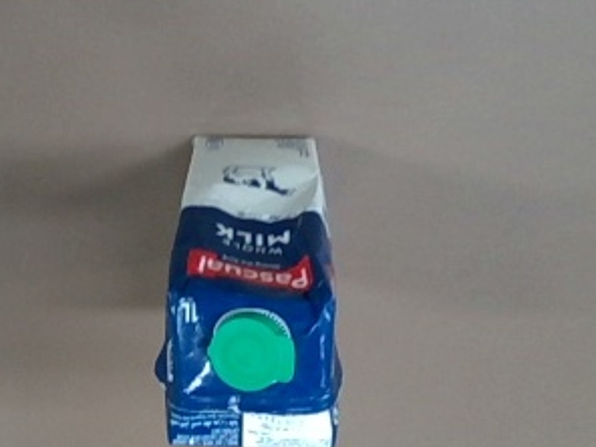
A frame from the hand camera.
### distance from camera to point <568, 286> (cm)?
53.8 centimetres from the camera.

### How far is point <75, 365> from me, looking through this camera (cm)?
That's 53.7 centimetres.

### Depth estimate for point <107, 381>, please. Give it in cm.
Depth: 54.3 centimetres.

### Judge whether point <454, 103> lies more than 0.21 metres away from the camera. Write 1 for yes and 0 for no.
1

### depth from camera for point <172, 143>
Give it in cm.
Close to 48.1 centimetres.

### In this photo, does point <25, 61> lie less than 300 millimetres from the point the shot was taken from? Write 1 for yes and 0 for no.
0

